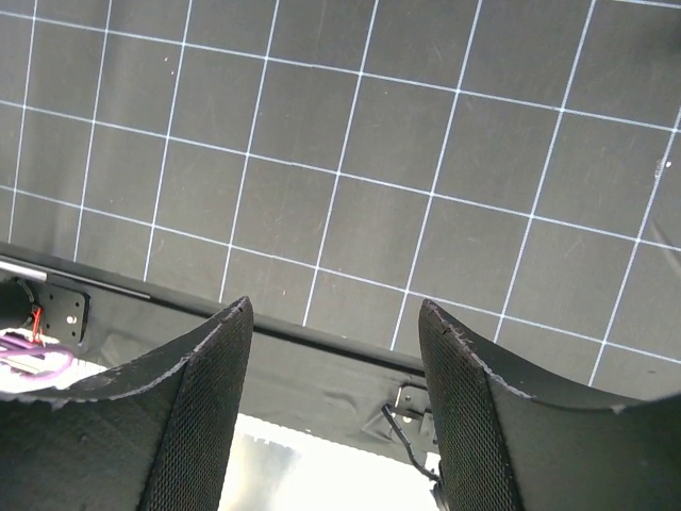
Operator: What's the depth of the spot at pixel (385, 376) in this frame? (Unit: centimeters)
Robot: 47.2
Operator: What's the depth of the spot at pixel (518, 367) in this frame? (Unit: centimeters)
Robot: 8.7
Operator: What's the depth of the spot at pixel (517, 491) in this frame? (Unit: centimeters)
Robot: 6.9
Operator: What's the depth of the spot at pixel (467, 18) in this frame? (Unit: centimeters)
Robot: 42.2
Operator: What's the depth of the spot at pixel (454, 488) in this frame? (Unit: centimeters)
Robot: 9.7
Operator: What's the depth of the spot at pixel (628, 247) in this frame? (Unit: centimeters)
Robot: 41.4
